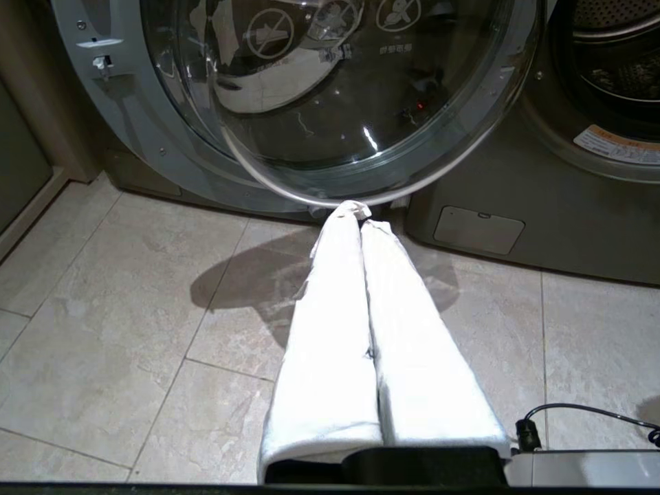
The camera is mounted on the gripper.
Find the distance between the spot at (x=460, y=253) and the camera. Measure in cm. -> 104.9 cm.
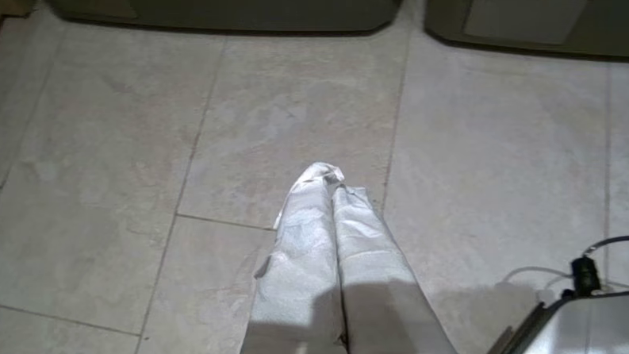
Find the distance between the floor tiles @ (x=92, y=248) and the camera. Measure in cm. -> 87.6 cm.
